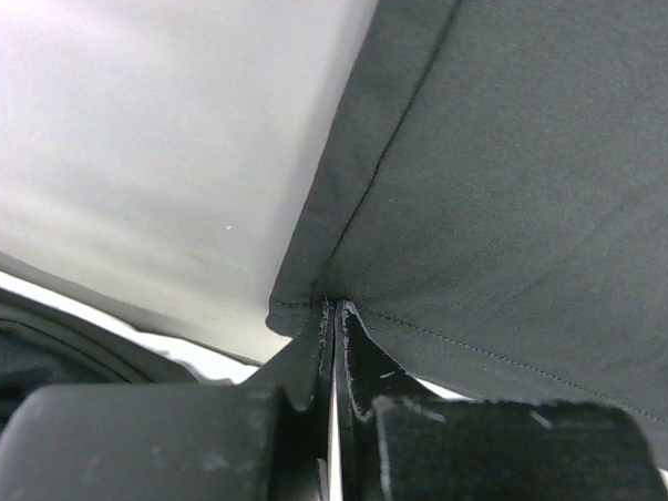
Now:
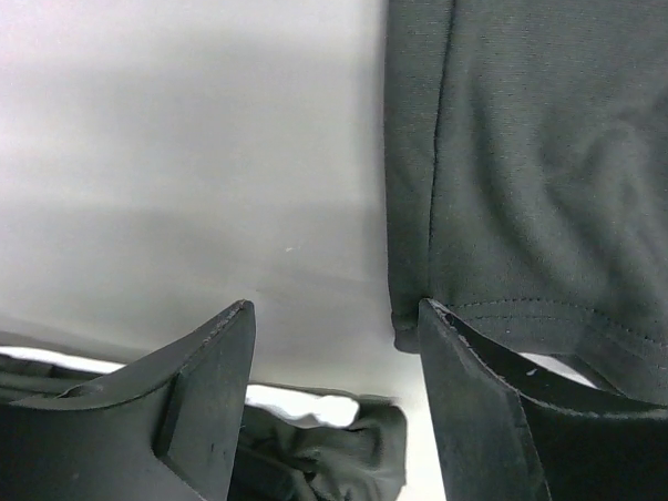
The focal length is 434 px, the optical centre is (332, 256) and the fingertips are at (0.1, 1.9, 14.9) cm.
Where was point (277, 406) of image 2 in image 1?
[196, 365]
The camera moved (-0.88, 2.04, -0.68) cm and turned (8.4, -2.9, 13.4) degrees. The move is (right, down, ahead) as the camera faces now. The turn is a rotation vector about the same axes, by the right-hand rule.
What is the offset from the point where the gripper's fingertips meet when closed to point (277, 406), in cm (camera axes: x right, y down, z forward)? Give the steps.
Match in image 1: (196, 365)
Lens distortion: small
With the camera's turn undone = (196, 365) rotated by (-8.4, 2.9, -13.4) degrees = (250, 461)
Parallax in y = 461 − 406 = 55 px
Pixels from centre = 461 − 256 = 205 px
Depth = (focal length × move down − pixels from centre × move ahead) ÷ parallax = (434 × 2.04 − 205 × (-0.68)) ÷ 55 = (885.36 − (-139.4)) ÷ 55 = 1024.76 ÷ 55 = 18.6 cm
Right of the camera = (x − centre x) × depth ÷ focal length = (277 − 332) × 18.6 ÷ 434 = -2.4 cm
Down from the camera = (y − centre y) × depth ÷ focal length = (406 − 256) × 18.6 ÷ 434 = 6.4 cm
Offset = (right, down, depth) − fingertips = (-2.4, 6.4, 18.6) − (0.1, 1.9, 14.9) = (-2.5, 4.5, 3.7) cm
Between the fingers? no
